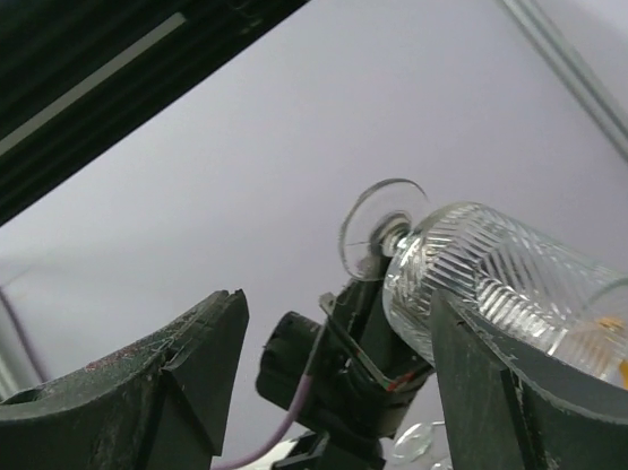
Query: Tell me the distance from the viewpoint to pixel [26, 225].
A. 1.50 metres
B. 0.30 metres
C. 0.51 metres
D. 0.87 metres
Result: D. 0.87 metres
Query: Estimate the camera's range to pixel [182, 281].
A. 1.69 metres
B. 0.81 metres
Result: B. 0.81 metres
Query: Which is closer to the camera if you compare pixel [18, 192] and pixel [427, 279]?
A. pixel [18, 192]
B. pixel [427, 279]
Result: B. pixel [427, 279]
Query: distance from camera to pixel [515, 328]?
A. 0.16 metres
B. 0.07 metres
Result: A. 0.16 metres
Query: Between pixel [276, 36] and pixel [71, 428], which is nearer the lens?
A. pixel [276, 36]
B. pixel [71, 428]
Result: B. pixel [71, 428]
